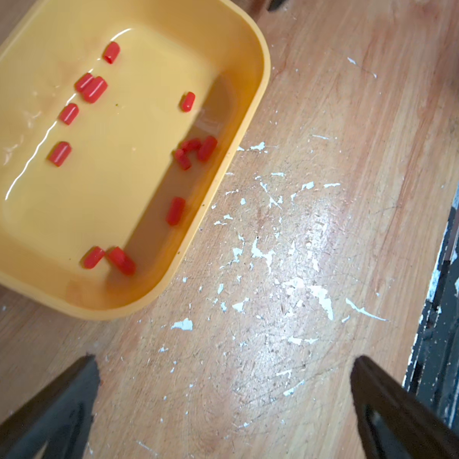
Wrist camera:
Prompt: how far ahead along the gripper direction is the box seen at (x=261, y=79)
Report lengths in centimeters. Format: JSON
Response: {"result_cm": 17.0}

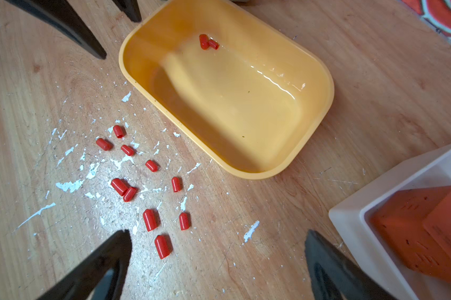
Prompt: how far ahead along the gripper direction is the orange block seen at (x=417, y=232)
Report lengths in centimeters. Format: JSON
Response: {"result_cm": 4.9}

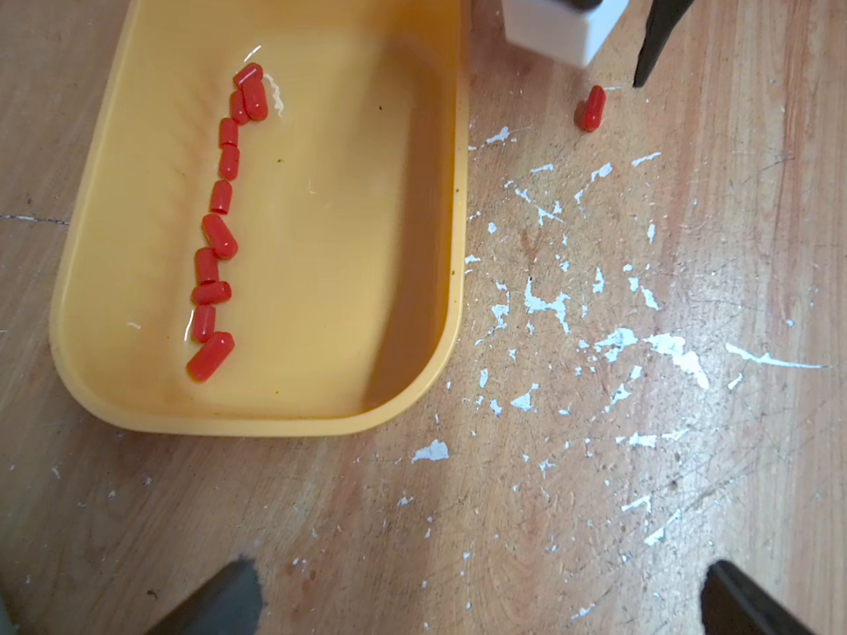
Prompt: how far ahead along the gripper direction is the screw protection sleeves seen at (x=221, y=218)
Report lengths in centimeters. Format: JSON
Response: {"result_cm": 19.3}

